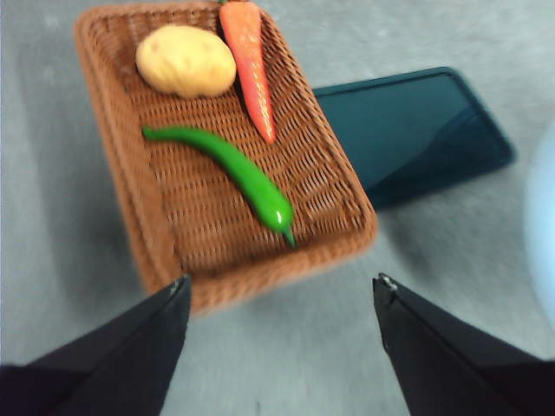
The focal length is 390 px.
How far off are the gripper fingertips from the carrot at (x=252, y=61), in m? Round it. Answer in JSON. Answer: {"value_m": 0.31}
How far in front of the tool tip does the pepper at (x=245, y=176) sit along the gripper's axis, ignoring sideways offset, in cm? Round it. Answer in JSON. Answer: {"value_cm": 22}
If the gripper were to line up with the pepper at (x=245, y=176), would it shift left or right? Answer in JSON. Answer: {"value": "left"}
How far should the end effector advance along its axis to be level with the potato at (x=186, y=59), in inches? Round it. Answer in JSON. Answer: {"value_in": 11}
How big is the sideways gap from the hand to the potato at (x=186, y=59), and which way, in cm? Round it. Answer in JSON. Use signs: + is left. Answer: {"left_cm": 9}
